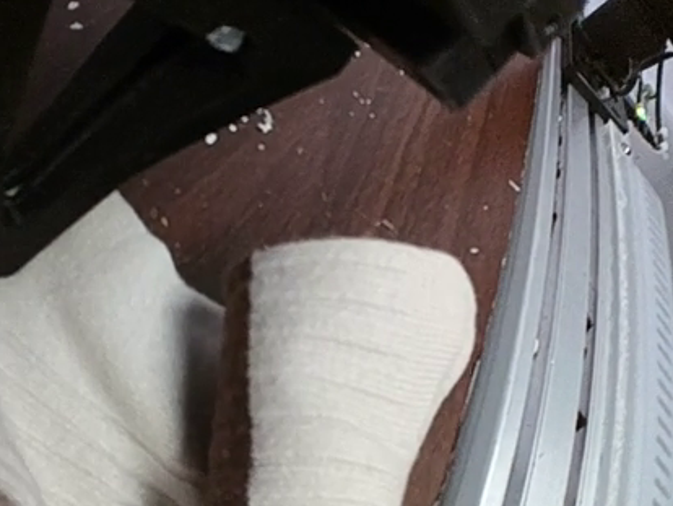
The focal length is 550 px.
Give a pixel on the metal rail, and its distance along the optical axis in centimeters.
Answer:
(569, 449), 17.2 centimeters

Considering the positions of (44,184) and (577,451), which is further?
(577,451)

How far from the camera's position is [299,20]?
7.5 cm

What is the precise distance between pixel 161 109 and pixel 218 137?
0.209 ft

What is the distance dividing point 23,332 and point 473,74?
88mm

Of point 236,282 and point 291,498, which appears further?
point 236,282

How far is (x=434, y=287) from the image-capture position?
0.093 meters

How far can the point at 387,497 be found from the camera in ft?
0.256

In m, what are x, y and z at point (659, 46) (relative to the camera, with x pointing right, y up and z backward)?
(0.257, 0.170, -0.368)

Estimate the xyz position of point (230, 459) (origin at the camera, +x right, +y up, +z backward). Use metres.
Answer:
(-0.016, -0.032, -0.080)

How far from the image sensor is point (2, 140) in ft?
0.220

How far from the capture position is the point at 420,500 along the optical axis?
0.129m

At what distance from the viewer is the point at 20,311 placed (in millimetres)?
90

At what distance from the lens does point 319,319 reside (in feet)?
0.278

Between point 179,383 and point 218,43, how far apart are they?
0.061 meters

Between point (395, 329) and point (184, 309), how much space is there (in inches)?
1.75

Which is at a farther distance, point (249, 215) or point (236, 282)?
point (249, 215)

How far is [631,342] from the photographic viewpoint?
230 mm
